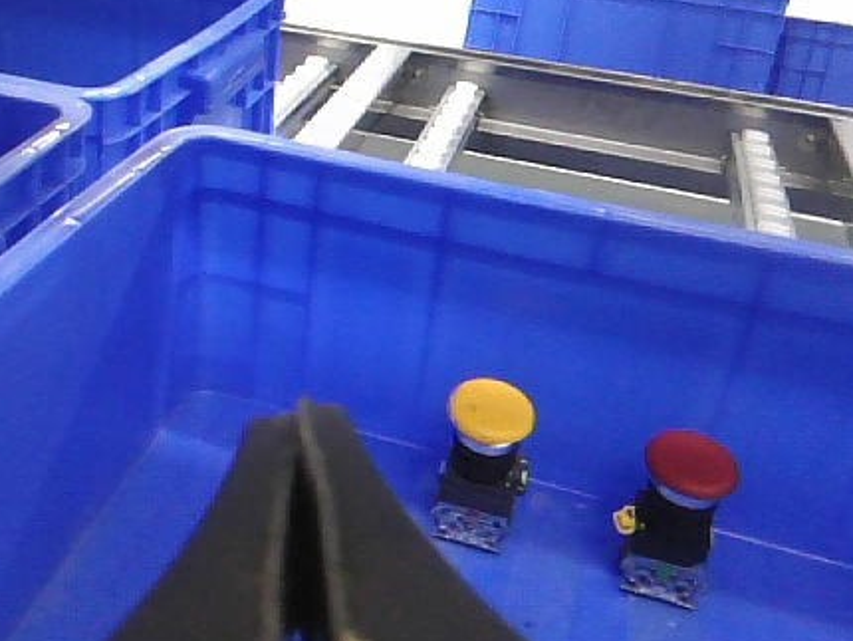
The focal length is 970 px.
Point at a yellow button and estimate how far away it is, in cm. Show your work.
Pixel: (490, 409)
Opposite edges: (449, 411), (534, 411)
Apparent size = 534 − 449 = 85 px
Real size ≈ 3.7 cm
Depth = focal length × real size / apparent size = 970 × 3.7 / 85 = 42.2 cm
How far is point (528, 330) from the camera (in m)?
0.454
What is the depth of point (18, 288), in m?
0.352
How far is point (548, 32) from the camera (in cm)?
114.4
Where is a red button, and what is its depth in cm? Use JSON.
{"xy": [689, 463], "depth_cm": 40.6}
